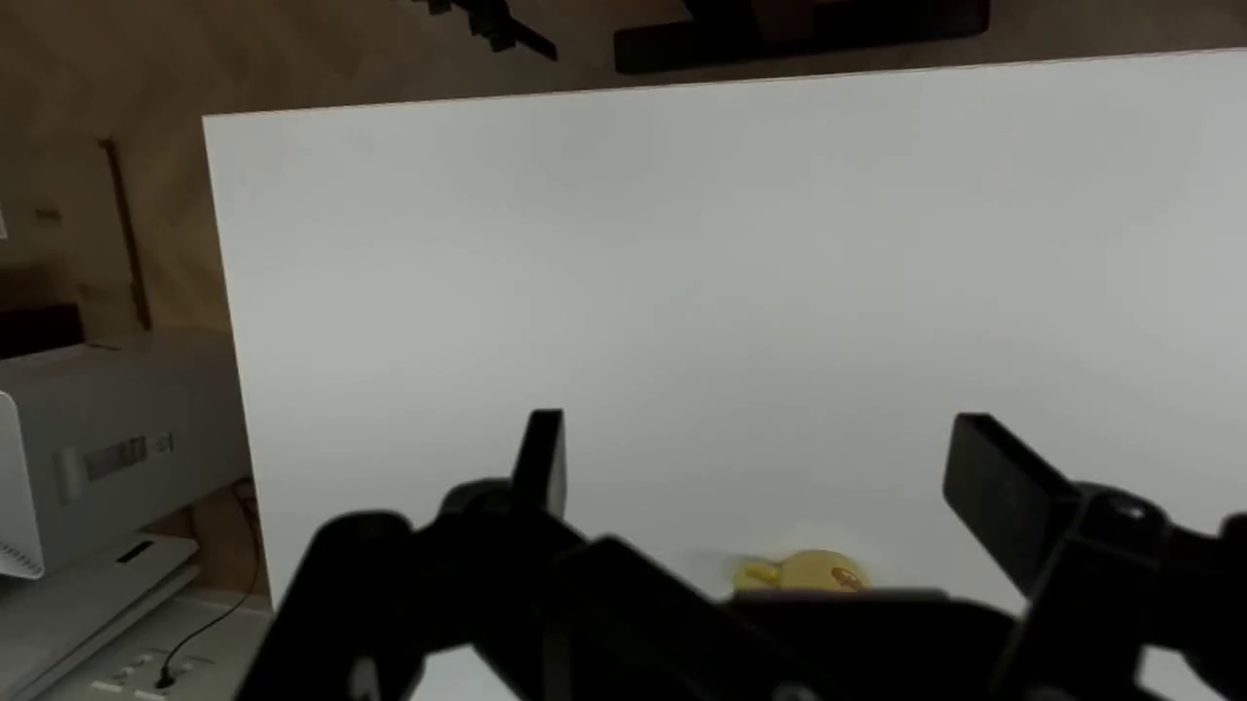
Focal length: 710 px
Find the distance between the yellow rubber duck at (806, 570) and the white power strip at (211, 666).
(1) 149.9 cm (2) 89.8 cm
1
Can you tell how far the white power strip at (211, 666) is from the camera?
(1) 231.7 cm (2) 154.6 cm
2
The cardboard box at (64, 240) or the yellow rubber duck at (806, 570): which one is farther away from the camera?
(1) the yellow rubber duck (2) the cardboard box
2
